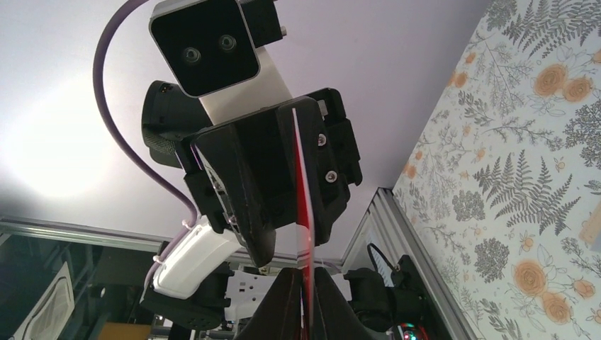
### Tell which is farther away: pixel <396, 25> or pixel <189, 241>.
pixel <396, 25>

### Measure how far pixel <396, 25> and pixel <189, 241> are from each other. I need it in millimeters. Roughly is fine. Digits only.
518

### Measure pixel <563, 52> to pixel <32, 179>, straight line. I need it in millimeters. Roughly is fine. Digits only.
996

